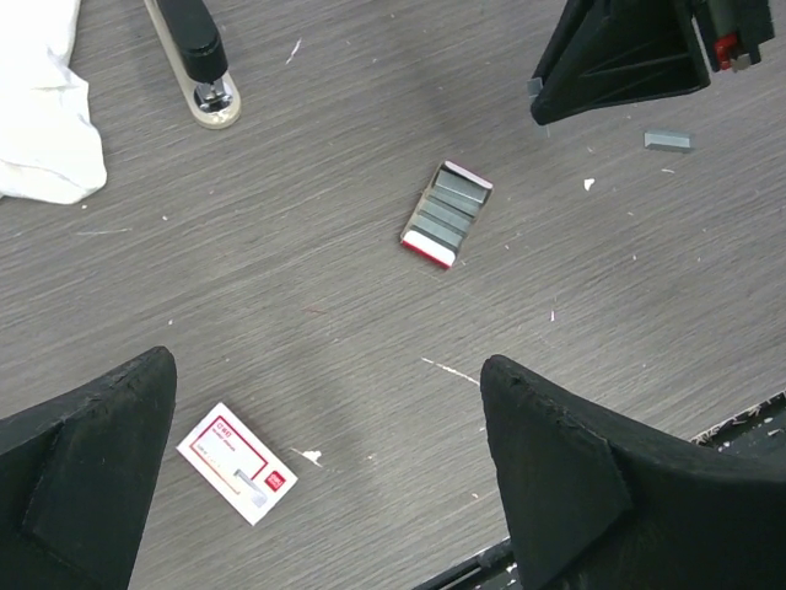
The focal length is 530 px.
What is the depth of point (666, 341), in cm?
37.0
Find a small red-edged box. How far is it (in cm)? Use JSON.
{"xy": [455, 197], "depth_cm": 37.6}
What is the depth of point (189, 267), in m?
0.36
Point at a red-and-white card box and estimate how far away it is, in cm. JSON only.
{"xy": [224, 449], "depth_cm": 32.4}
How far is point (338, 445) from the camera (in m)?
0.34
